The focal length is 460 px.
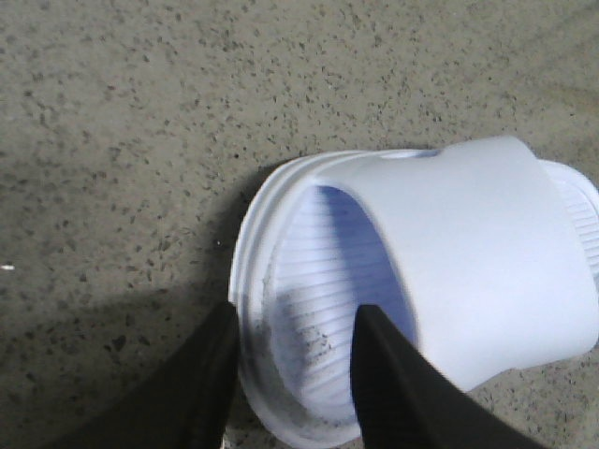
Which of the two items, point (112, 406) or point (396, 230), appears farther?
point (396, 230)

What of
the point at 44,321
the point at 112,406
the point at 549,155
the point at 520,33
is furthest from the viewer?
the point at 520,33

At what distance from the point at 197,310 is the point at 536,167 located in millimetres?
131

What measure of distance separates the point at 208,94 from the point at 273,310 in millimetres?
86

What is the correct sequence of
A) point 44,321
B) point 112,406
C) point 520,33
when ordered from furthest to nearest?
point 520,33 → point 44,321 → point 112,406

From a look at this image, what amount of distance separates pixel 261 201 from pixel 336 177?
2.6 centimetres

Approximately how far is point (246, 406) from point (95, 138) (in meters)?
0.097

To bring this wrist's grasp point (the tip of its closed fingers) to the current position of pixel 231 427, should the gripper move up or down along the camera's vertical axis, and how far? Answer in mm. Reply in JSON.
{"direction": "down", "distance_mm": 35}

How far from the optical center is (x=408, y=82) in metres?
0.243

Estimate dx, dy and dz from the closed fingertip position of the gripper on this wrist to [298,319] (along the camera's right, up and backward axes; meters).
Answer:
(0.000, -0.001, -0.023)

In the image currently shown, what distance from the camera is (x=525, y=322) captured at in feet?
0.484

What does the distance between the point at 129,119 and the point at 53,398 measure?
8.5 centimetres

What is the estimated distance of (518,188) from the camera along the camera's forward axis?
0.164 meters

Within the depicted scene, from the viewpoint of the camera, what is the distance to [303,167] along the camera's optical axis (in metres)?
0.163

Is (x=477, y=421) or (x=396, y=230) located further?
(x=396, y=230)

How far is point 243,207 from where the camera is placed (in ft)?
0.548

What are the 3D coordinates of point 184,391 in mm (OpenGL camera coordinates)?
(-18, -30, -74)

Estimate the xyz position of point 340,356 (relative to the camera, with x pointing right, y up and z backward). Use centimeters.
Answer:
(1.3, -4.7, -14.4)

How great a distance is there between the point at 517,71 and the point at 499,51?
0.063ft

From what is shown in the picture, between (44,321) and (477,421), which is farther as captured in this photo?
(44,321)

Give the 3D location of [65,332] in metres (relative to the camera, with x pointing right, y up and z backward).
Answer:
(-0.064, -0.034, -0.126)

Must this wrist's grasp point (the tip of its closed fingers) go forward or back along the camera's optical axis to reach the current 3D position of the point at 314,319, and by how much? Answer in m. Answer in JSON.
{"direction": "forward", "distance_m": 0.027}

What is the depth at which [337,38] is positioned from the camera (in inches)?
8.72

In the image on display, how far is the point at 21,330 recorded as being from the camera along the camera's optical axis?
0.121 metres

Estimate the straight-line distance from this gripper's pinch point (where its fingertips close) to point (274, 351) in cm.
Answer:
1.7

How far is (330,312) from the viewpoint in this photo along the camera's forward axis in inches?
5.77

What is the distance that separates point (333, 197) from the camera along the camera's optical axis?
0.509 feet
